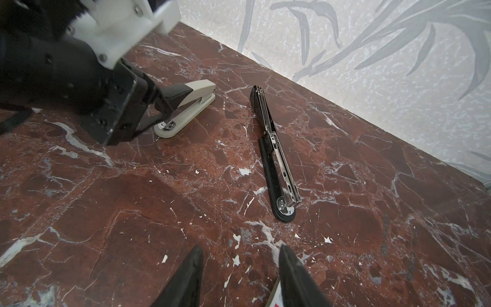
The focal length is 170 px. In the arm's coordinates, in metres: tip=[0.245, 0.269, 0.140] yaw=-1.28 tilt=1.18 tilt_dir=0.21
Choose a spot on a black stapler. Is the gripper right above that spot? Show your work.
Black stapler: at (276, 148)
Where the gripper would land: (214, 283)
Gap right in the picture ≈ 0.091 m
Gap up in the picture ≈ 0.181 m
Picture right, in the arm's axes = (cos(yaw), sin(yaw)) = (cos(-1.28), sin(-1.28)) = (0.287, -0.958)
Picture up, in the arm's axes = (-sin(yaw), cos(yaw)) = (0.958, 0.287)
Move = gap right × picture right + gap up × picture up = 0.091 × (0.287, -0.958) + 0.181 × (0.958, 0.287) = (0.200, -0.035) m
New position = tip + move = (0.245, 0.269) + (0.200, -0.035) = (0.445, 0.234) m
Distance to move = √(0.200² + (-0.035)²) = 0.203 m
Lined up (within 0.02 m)? 0.203 ≥ 0.02, so no
